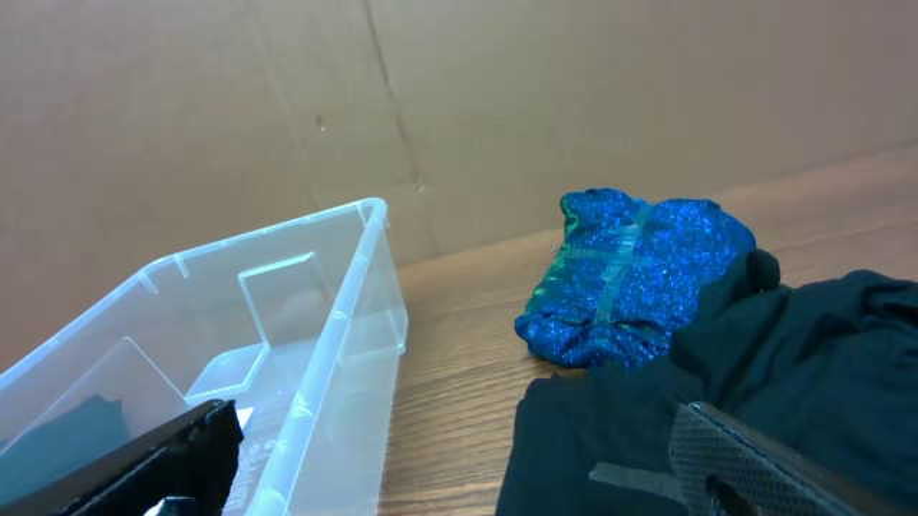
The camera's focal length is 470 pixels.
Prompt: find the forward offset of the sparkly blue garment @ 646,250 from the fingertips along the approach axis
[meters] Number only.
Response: 0.302

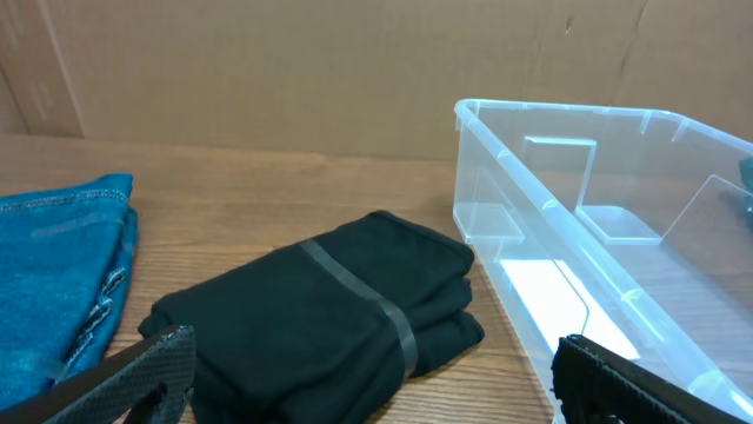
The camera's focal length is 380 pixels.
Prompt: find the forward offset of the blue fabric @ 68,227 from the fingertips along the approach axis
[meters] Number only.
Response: 0.215

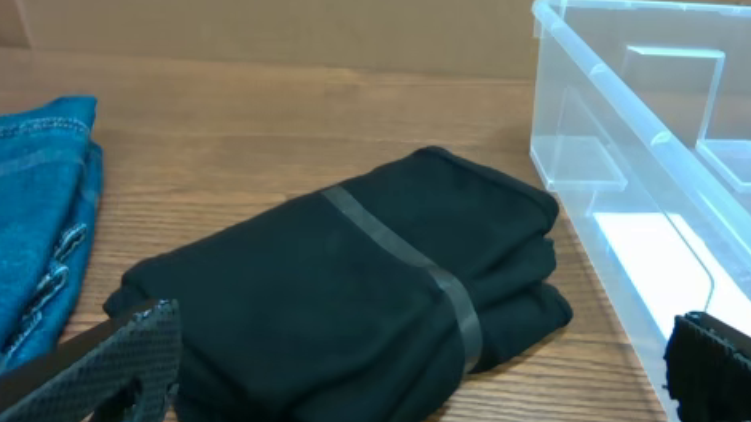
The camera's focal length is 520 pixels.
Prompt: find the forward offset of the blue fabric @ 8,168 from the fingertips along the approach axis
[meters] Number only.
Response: 0.216

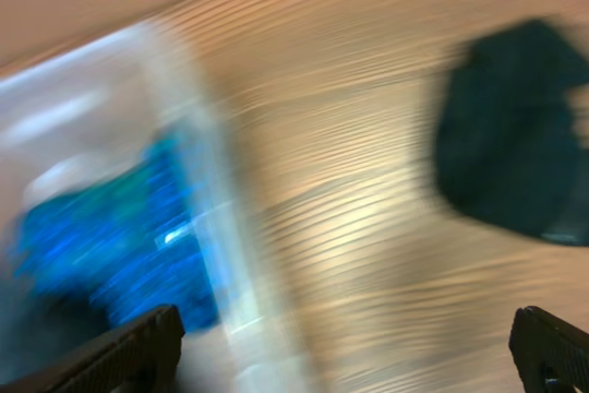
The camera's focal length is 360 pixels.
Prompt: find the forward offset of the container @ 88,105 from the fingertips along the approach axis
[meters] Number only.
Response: 0.244

